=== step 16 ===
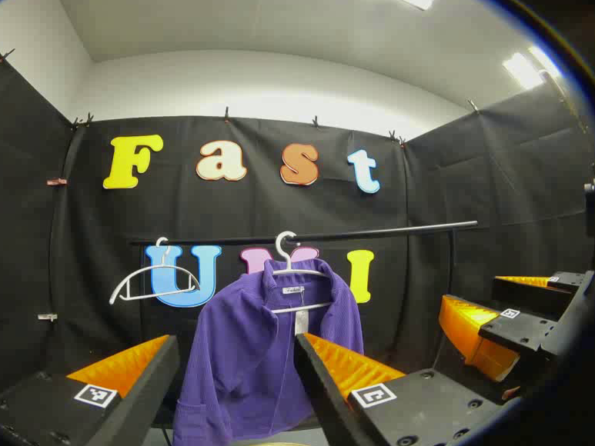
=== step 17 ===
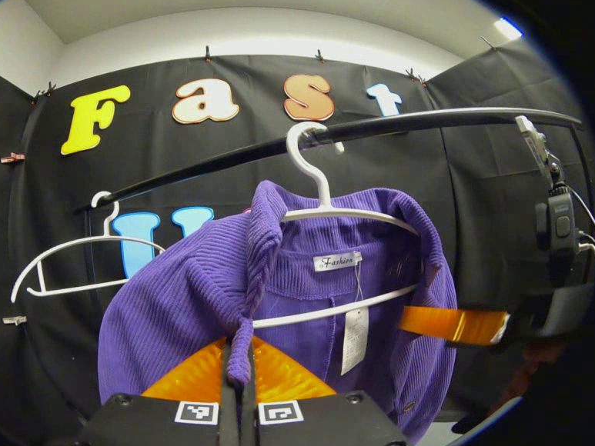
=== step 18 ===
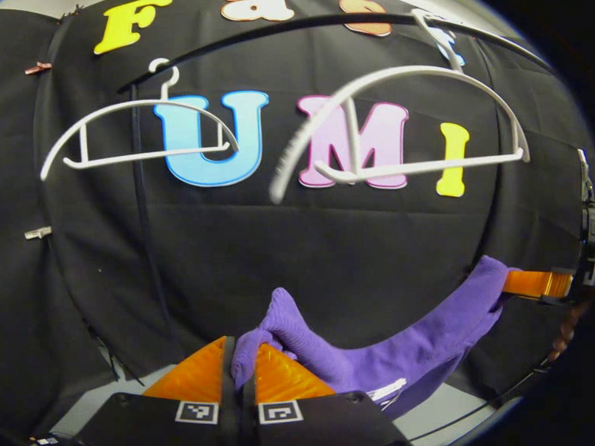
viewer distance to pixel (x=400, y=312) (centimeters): 91.4
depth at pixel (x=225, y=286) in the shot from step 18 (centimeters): 75.9
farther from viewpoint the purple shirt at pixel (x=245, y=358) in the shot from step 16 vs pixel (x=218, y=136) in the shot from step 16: pixel (x=218, y=136) in the shot from step 16
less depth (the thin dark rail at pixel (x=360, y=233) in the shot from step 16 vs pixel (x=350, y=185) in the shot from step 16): thin dark rail at pixel (x=360, y=233) in the shot from step 16
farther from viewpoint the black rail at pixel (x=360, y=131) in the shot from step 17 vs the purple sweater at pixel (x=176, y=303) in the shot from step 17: black rail
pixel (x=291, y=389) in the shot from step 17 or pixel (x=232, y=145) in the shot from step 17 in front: pixel (x=291, y=389) in the shot from step 17
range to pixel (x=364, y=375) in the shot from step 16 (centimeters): 10.2
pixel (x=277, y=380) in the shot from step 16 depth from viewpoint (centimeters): 53.2
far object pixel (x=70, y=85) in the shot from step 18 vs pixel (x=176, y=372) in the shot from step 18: pixel (x=70, y=85) in the shot from step 18
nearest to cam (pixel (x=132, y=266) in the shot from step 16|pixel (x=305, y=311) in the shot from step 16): pixel (x=305, y=311) in the shot from step 16
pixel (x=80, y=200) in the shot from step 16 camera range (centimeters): 83.8
